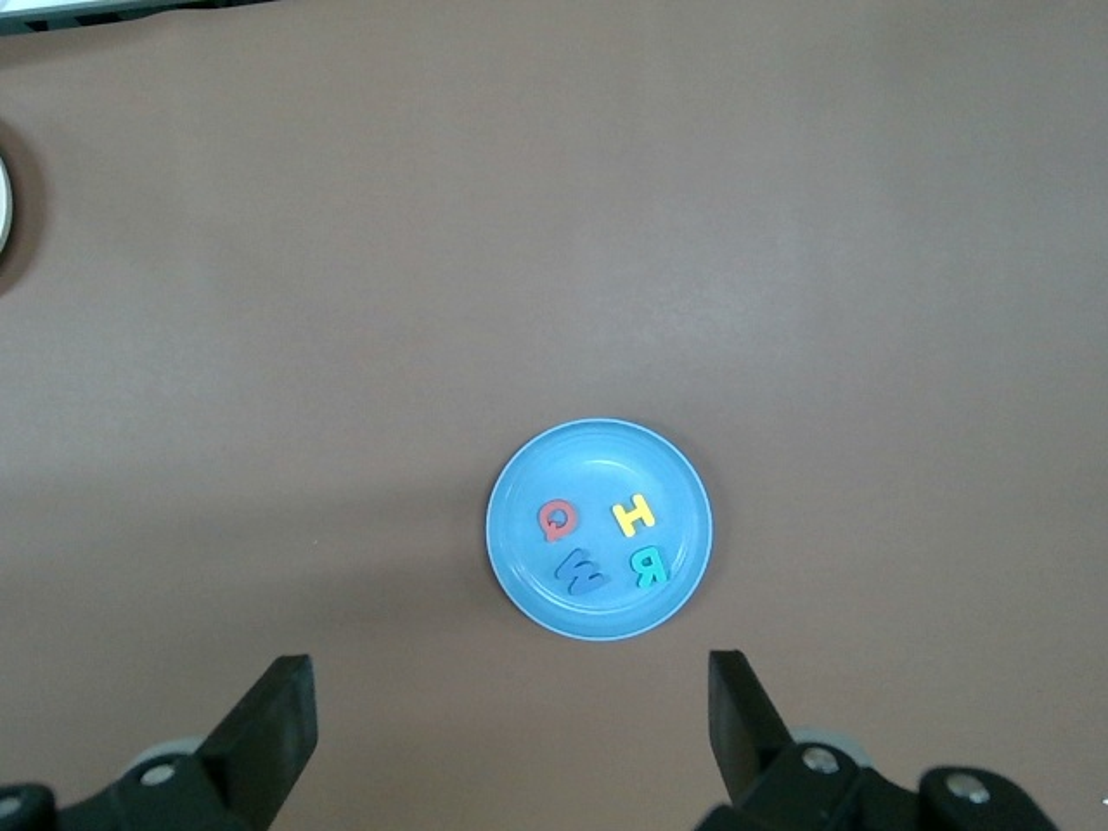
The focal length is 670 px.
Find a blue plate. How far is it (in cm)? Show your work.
Position in the image: (598, 528)
Opposite edges: (487, 529), (710, 529)
Span in pixels = 710 - 487 = 223 px
Real span ~ 19.5 cm
Distance from the camera = focal length * real span / span in pixels = 670 * 19.5 / 223 = 58.6 cm
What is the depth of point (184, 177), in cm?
60.4
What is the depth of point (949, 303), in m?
0.575
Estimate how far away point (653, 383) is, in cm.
59.4
